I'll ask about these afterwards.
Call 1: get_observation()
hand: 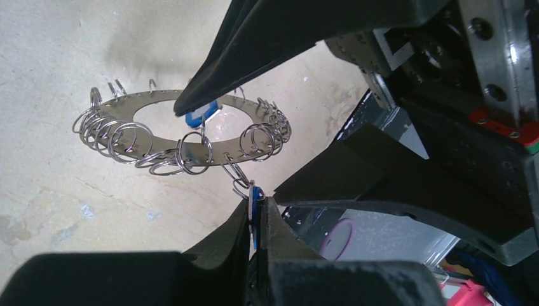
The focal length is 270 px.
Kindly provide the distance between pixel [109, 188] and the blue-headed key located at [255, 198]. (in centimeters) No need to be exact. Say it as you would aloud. Twenty-five centimetres
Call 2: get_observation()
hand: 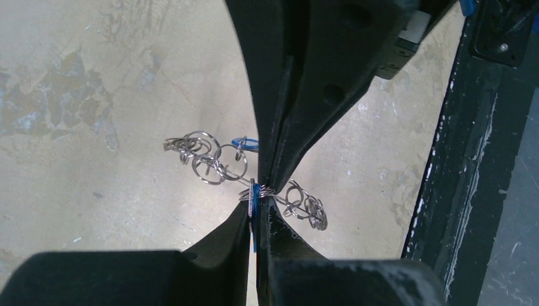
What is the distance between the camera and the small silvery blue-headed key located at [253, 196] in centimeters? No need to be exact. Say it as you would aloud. Thirteen centimetres
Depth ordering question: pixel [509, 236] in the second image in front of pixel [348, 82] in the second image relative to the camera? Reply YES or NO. NO
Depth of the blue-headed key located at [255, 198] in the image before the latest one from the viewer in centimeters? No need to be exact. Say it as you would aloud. Thirteen centimetres
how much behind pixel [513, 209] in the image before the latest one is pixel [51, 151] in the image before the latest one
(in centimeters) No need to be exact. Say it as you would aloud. Seventeen centimetres
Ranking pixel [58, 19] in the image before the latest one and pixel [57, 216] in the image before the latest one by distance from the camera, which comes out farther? Pixel [57, 216] in the image before the latest one
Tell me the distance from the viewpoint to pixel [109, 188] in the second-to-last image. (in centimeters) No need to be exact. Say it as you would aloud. Thirty centimetres
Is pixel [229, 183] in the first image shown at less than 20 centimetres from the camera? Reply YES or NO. NO
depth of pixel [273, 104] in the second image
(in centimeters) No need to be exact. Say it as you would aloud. Ten centimetres
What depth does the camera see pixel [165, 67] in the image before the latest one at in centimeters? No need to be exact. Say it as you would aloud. Twenty-seven centimetres
